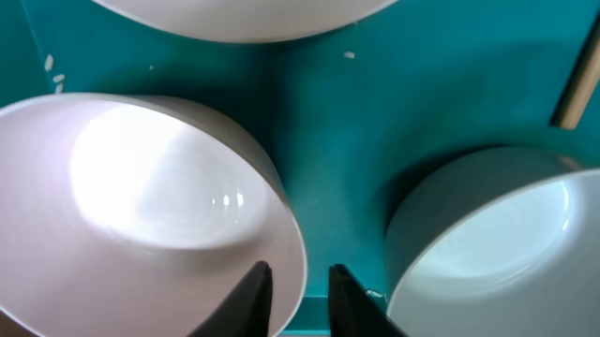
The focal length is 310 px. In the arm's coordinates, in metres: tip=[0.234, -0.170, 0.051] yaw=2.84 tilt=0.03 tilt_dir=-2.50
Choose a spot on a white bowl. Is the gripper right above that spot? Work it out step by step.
White bowl: at (146, 212)
Where the gripper would land: (297, 221)
Gap right in the image ≈ -0.068 m
Gap up in the image ≈ -0.006 m, ignoring height (the point only appears above the landing spot because of the viewpoint)
Image right, in the arm's axes = (cos(yaw), sin(yaw)) = (cos(2.84), sin(2.84)) = (-0.955, 0.297)
Image up, in the arm's axes = (-sin(yaw), cos(yaw)) = (-0.297, -0.955)
Move = gap right * image right + gap up * image up = -0.068 * (-0.955, 0.297) + (-0.006) * (-0.297, -0.955) = (0.067, -0.014) m
Target = tip + move = (0.234, -0.170) + (0.067, -0.014) = (0.301, -0.184) m
Length of the move = sqrt(0.067^2 + (-0.014)^2) = 0.068 m
Lined up (within 0.02 m)? 0.068 >= 0.02, so no
